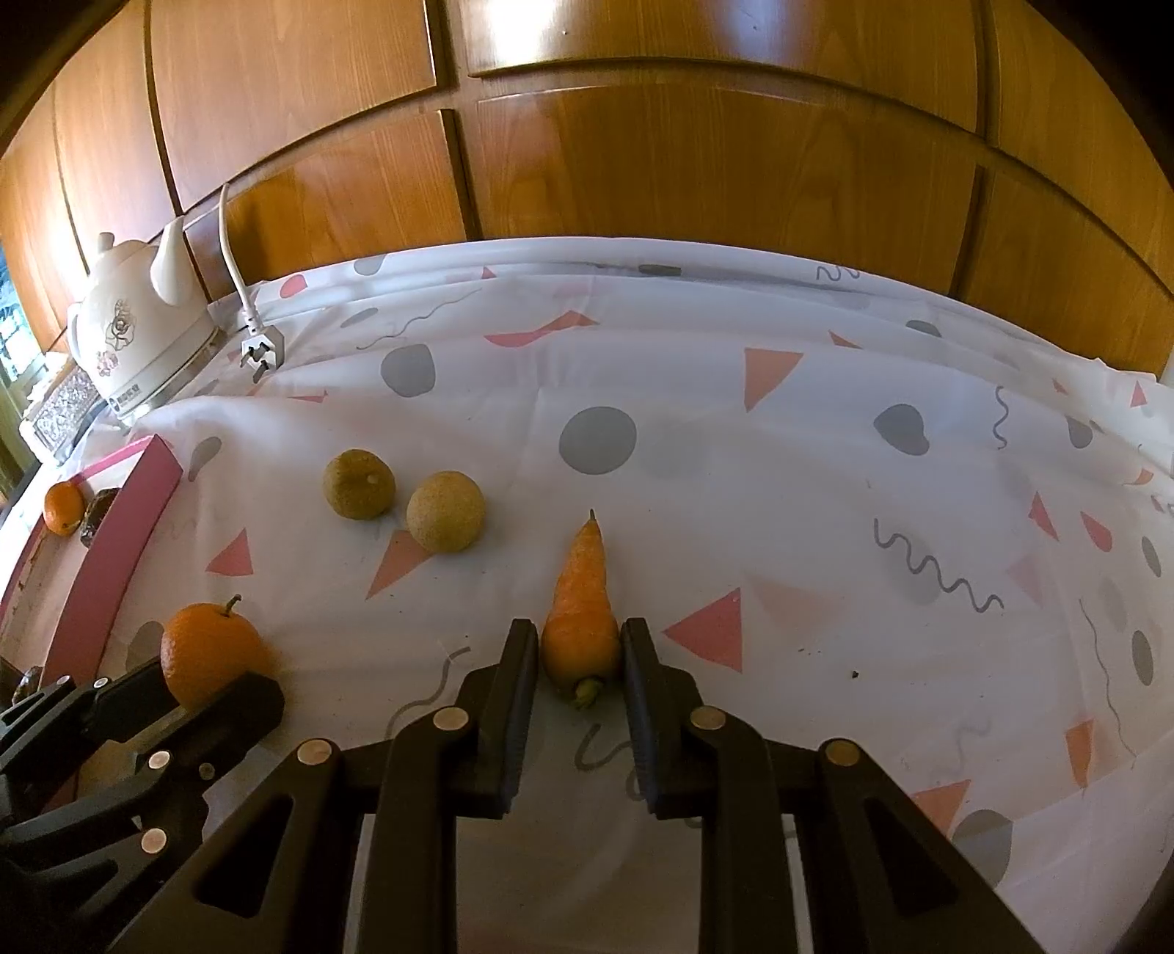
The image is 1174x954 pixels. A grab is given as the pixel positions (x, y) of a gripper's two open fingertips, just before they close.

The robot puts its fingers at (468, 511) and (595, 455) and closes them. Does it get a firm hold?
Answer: No

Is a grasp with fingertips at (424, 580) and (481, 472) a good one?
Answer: Yes

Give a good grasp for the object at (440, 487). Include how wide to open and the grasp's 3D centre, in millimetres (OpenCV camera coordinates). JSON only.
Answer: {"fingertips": [[385, 554], [514, 491]], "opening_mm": 49, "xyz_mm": [-43, 4, 149]}

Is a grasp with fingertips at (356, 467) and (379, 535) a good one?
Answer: Yes

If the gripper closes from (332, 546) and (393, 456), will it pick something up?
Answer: Yes

